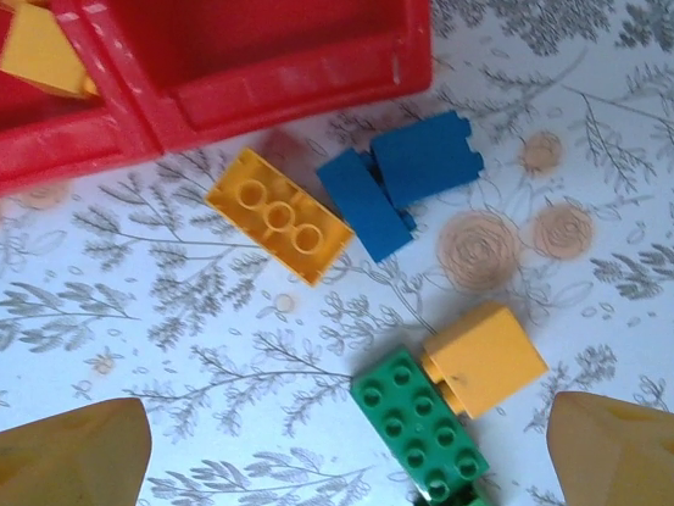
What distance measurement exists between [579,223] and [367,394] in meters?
0.13

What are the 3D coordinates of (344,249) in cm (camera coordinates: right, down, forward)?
(0.4, -0.2, 23.2)

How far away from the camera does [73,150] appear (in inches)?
7.98

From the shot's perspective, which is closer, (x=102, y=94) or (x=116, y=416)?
(x=116, y=416)

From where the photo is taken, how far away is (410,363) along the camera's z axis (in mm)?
211

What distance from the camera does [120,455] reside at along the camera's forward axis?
0.279ft

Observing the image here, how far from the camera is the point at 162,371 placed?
23.8cm

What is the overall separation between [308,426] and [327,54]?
169mm

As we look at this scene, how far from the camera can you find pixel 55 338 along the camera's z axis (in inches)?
9.50

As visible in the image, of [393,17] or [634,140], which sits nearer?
[393,17]

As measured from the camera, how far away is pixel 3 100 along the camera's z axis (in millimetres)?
239

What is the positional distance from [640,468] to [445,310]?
162mm

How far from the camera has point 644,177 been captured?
0.730 ft

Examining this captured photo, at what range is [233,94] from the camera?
0.19m

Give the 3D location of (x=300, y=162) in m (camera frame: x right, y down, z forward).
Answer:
(-0.018, -0.044, 0.234)

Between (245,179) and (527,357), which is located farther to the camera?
(245,179)

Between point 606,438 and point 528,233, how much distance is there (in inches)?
6.42

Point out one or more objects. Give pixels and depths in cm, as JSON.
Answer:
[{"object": "worktop", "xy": [633, 93], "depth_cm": 22.3}, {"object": "red tray", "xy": [255, 99], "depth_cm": 19.6}]
